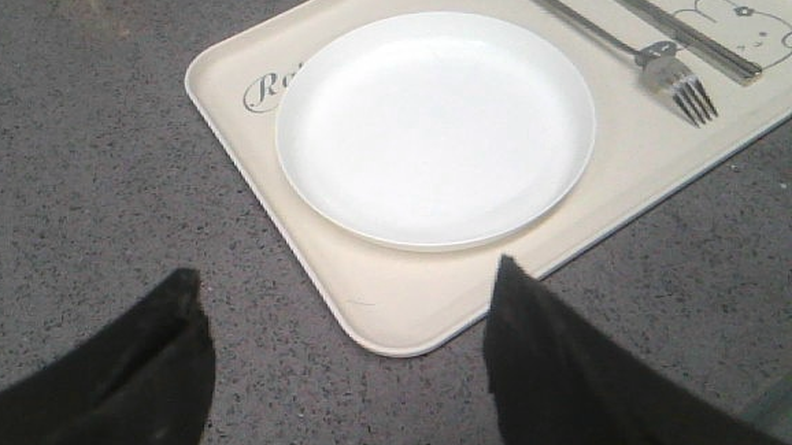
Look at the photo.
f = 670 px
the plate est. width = 182 millimetres.
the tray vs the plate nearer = The tray.
